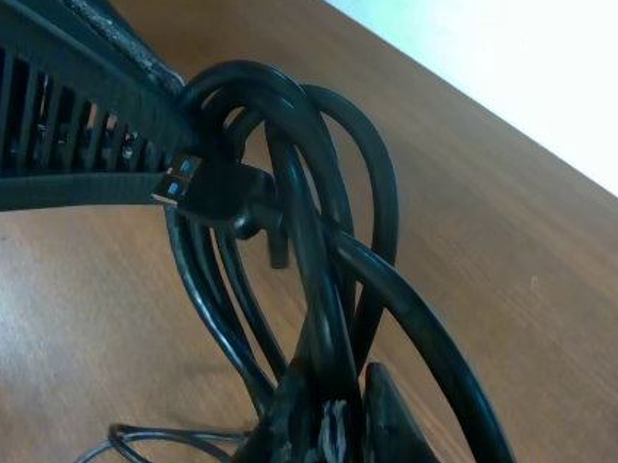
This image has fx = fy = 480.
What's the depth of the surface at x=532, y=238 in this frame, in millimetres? Depth: 528 millimetres.
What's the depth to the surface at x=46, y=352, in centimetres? Roughly 44.1 centimetres.
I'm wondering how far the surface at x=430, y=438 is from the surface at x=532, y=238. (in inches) It comes to 10.4 inches.
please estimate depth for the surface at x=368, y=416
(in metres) The depth is 0.070 metres.
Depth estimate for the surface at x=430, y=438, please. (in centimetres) The depth is 39.5 centimetres.
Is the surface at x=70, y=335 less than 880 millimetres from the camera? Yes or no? Yes
